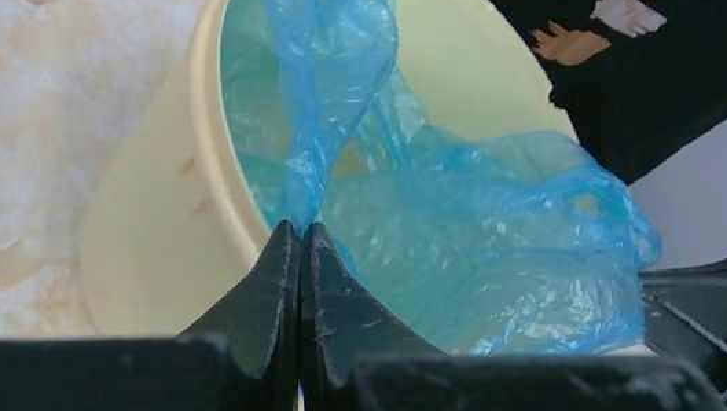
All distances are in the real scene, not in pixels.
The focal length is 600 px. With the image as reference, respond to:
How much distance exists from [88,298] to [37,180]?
0.091 metres

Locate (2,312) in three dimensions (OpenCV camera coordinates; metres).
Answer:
(-0.223, 0.067, 0.349)

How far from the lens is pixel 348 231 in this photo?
0.254m

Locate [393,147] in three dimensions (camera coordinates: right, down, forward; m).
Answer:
(0.014, -0.029, 0.299)

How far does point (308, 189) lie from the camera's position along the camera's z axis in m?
0.159

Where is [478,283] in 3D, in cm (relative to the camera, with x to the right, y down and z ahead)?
(4.8, 3.3, 26.1)

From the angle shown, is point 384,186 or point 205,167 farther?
point 384,186

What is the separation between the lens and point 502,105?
361 millimetres

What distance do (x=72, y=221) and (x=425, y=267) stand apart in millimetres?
263

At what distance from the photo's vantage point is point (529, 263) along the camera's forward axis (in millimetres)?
269

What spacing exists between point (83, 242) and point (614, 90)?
38.7cm

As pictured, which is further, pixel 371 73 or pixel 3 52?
pixel 3 52

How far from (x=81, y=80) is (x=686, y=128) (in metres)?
0.441

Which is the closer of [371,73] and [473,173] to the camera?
[371,73]

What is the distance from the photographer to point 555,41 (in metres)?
0.705

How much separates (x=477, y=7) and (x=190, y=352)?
33.4 cm

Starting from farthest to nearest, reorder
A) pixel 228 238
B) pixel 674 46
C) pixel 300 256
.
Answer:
1. pixel 674 46
2. pixel 228 238
3. pixel 300 256

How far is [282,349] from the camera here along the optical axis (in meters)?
0.076

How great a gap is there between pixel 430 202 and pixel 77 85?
0.305 m

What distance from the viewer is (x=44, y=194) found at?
38.7cm

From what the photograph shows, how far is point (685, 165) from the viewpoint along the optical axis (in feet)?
2.846

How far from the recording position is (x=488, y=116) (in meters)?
0.364

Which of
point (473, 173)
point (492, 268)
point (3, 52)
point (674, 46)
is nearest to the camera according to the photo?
point (492, 268)
